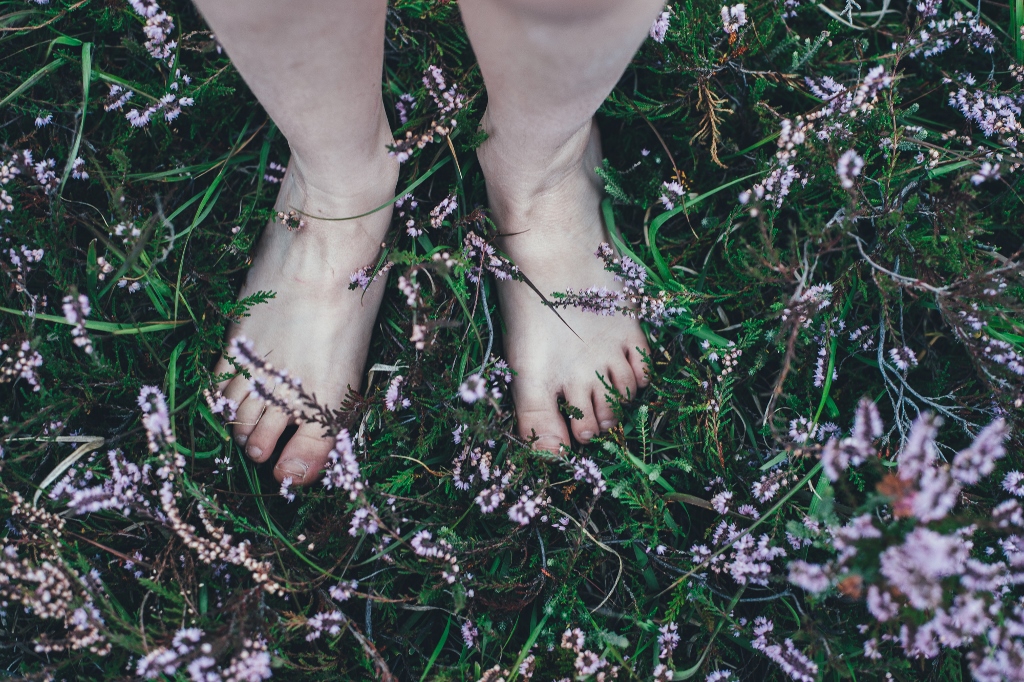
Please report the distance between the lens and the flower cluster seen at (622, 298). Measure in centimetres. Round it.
Approximately 51cm.
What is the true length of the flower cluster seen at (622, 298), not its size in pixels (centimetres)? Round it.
Somewhere around 8cm.
